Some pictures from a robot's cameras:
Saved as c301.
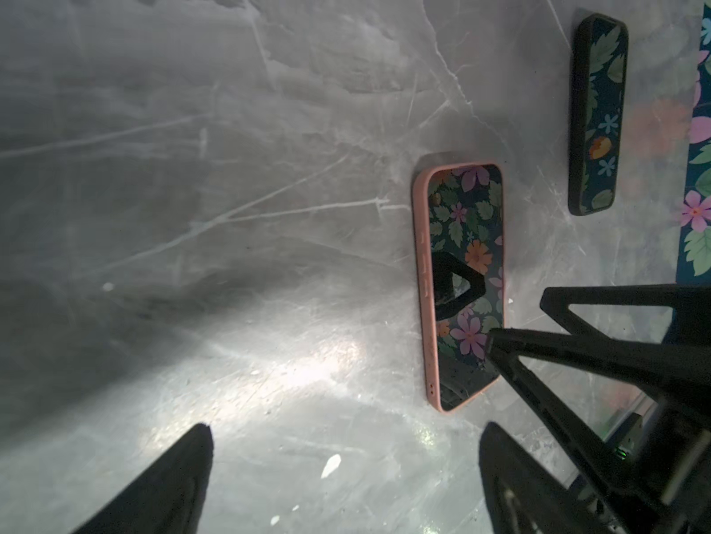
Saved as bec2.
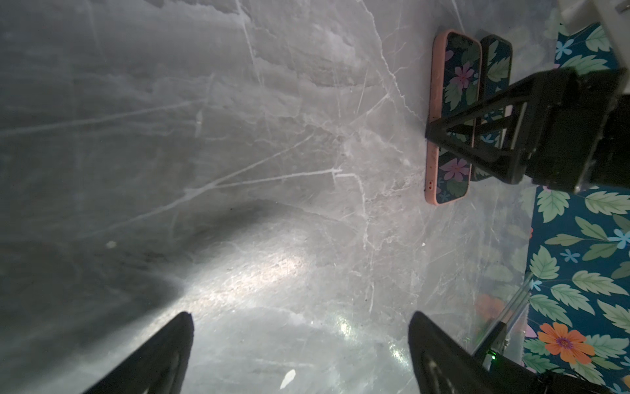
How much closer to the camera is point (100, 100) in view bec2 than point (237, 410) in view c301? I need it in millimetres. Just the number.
50
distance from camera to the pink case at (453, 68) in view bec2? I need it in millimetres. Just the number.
201
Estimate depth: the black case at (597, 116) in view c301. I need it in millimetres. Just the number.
261
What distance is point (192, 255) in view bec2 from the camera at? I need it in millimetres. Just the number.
109
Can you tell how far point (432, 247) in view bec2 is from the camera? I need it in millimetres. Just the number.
248
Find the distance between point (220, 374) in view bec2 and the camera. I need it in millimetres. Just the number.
126
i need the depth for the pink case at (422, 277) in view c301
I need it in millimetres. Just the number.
183
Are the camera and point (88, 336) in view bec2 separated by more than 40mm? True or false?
true
